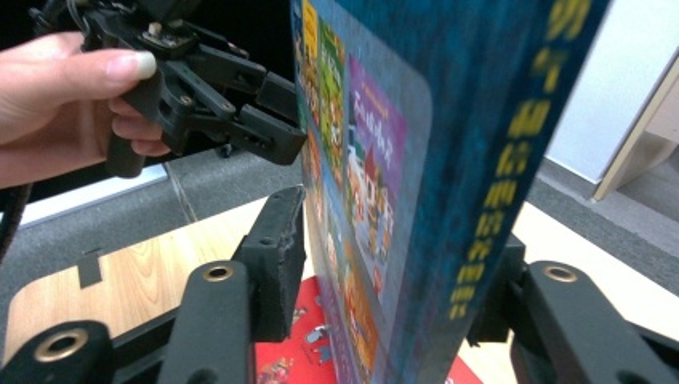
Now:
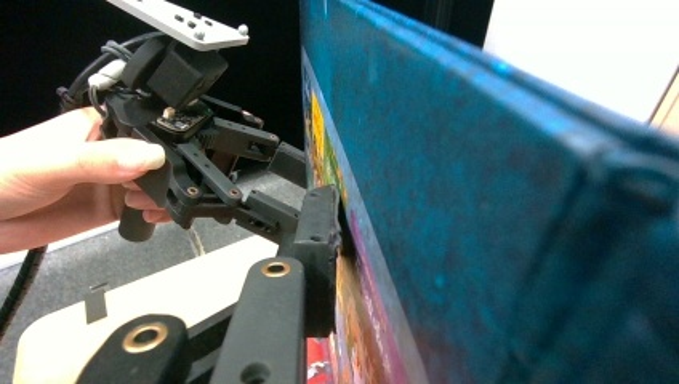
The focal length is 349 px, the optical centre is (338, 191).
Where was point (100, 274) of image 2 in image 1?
[92, 245]
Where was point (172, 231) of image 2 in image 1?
[165, 202]
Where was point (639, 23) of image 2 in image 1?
out of view
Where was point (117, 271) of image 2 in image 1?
[110, 242]
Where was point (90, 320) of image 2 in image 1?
[84, 284]
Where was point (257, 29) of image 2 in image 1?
out of view
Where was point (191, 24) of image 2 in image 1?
out of view
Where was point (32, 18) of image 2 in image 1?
out of view
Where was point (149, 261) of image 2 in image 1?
[143, 233]
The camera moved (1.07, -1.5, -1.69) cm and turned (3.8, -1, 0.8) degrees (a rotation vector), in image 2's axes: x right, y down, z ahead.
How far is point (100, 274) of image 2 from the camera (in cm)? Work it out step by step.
Match in image 1: (92, 245)
Lens distortion: small
With the camera's turn undone = (92, 245) rotated by (-3.8, 1, -0.8) degrees = (99, 272)
Parallax in y = 272 − 274 = -2 px, too small to triangulate
Depth by eye ≈ 127.1 cm
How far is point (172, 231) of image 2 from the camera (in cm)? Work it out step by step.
Match in image 1: (165, 202)
Lens distortion: small
With the camera's turn undone = (165, 202) rotated by (-3.8, 1, -0.8) degrees = (172, 227)
Parallax in y = 227 − 231 = -4 px, too small to triangulate
Depth by eye ≈ 145.4 cm
